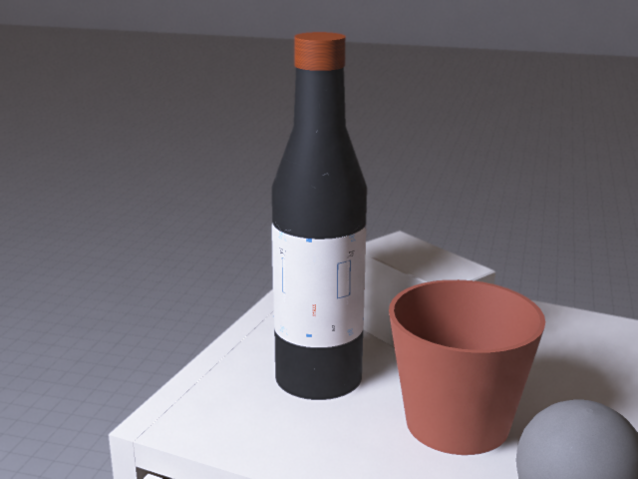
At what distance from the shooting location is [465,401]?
1.564 ft

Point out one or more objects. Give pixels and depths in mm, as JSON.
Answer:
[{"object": "cup", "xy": [463, 381], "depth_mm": 469}]

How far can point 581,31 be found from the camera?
3255 millimetres

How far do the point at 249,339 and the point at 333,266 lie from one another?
0.452 ft

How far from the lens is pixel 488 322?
0.54 m

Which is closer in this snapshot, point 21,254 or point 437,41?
point 21,254

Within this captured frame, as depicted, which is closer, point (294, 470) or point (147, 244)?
point (294, 470)

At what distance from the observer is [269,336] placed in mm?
630

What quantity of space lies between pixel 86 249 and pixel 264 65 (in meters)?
1.69

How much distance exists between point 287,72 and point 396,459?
2.56m

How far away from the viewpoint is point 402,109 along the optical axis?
2.47 metres

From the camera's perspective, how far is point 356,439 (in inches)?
20.23

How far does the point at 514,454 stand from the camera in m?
0.50

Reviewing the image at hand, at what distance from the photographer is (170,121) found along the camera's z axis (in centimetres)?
233.4

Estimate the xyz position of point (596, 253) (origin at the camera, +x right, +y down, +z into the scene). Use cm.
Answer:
(49.8, 2.6, 150.6)

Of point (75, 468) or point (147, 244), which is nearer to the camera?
point (75, 468)

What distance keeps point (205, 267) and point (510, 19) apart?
228.3 centimetres

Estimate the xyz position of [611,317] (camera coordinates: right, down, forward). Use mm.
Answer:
(230, 62, 659)
